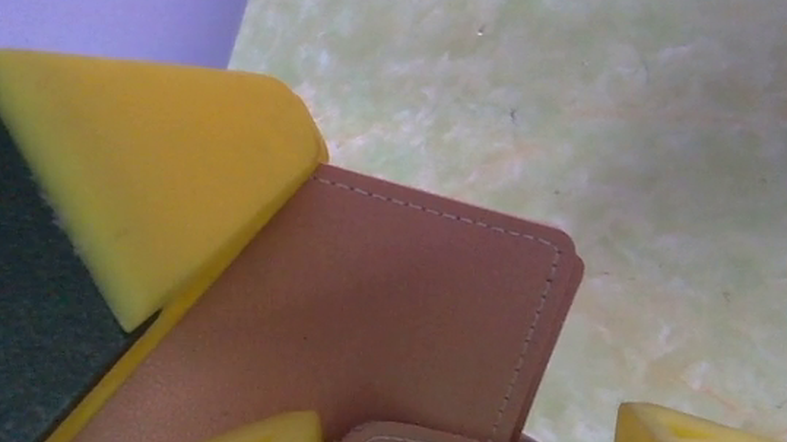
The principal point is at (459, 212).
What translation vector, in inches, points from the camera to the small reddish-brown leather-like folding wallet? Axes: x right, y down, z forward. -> (-0.4, 0.6, 3.5)
